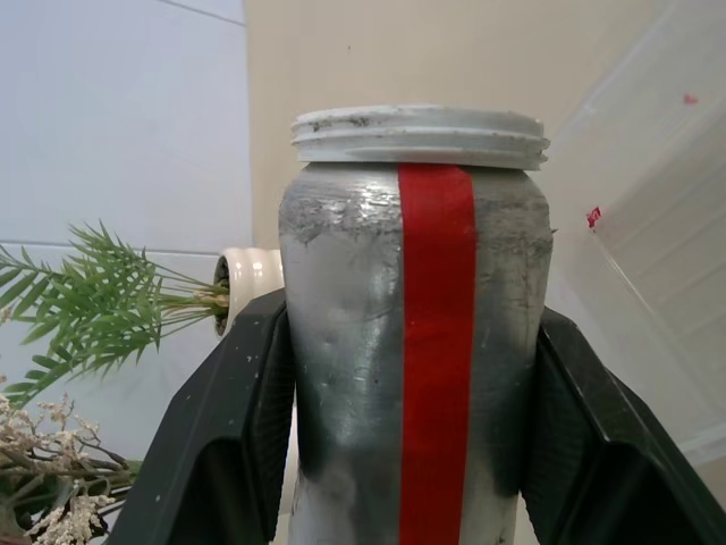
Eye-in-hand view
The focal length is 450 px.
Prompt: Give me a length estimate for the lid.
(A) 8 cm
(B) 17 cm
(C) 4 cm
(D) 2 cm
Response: C

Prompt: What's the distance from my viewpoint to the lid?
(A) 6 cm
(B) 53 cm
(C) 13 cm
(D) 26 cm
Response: A

